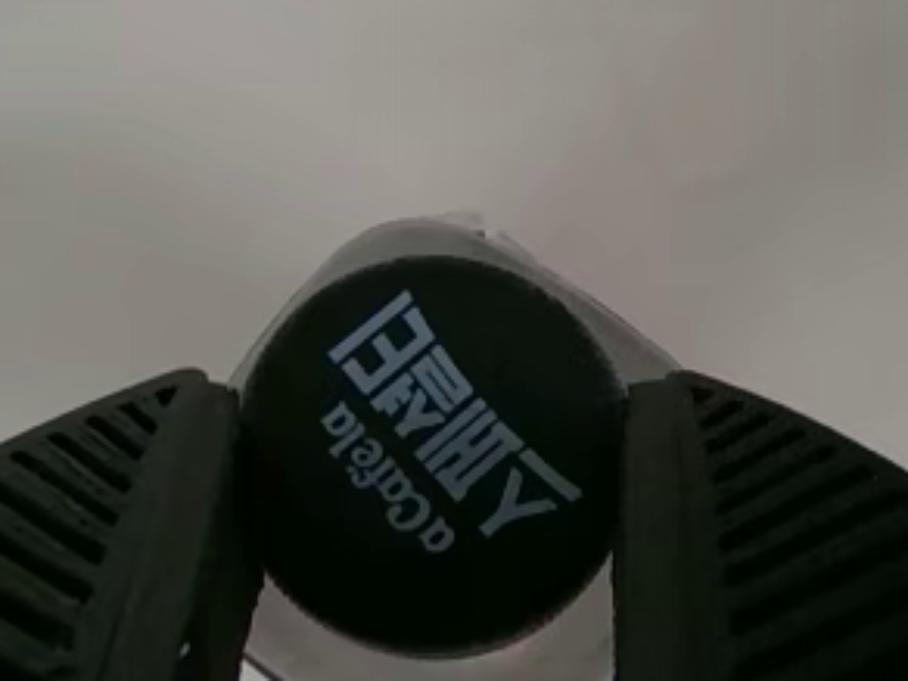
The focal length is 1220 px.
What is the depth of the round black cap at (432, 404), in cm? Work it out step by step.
Physical span ≈ 4.0 cm
Edge pixels: (432, 256), (432, 654)
Span in the image = 654 − 256 = 398 px
Distance = focal length × physical span / span in the image = 1220 × 4.0 / 398 = 12.3 cm
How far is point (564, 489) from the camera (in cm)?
12.1
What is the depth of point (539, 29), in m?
0.323
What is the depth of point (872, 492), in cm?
10.2
